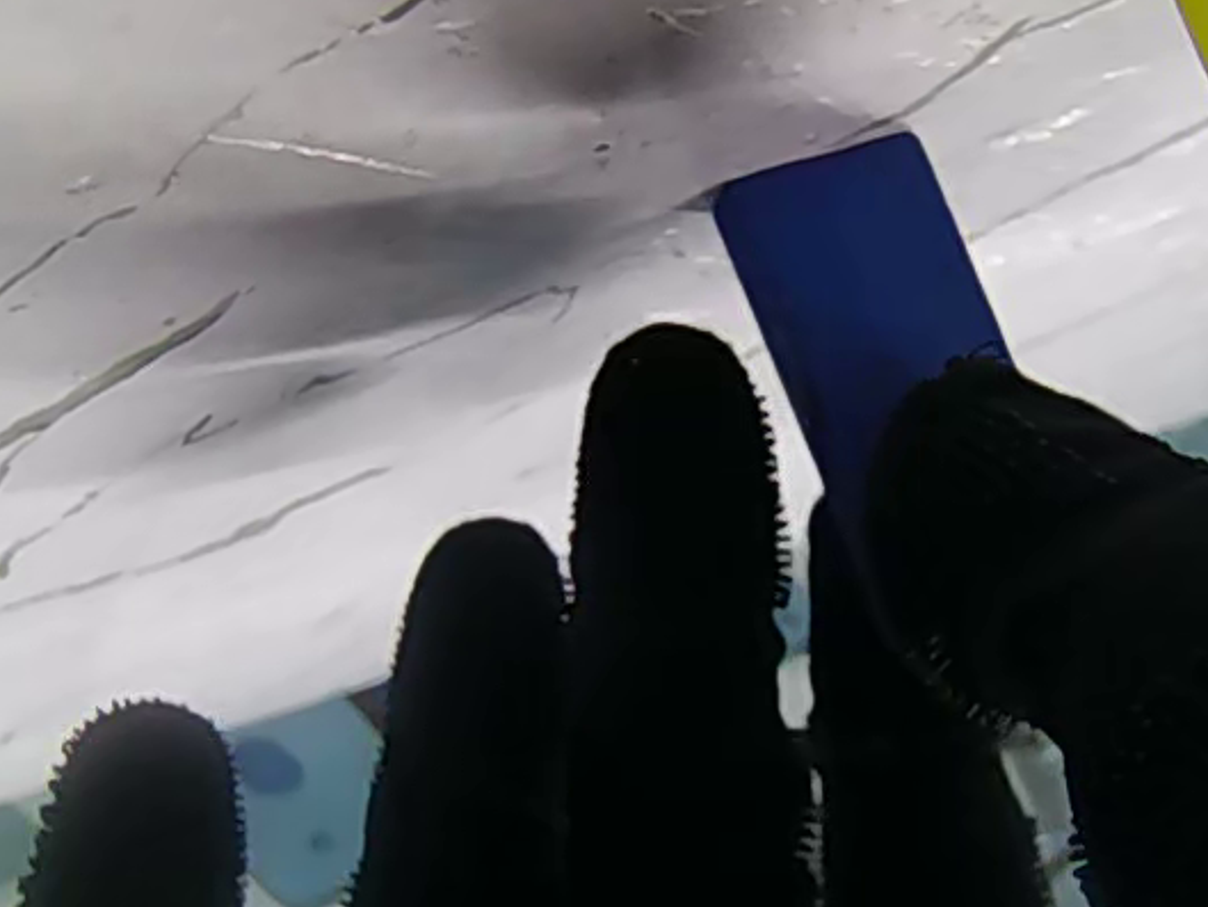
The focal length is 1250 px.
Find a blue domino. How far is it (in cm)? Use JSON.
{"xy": [848, 291], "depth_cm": 11.0}
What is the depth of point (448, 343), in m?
0.126
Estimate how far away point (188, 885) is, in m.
0.124
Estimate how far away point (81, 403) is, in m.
0.108
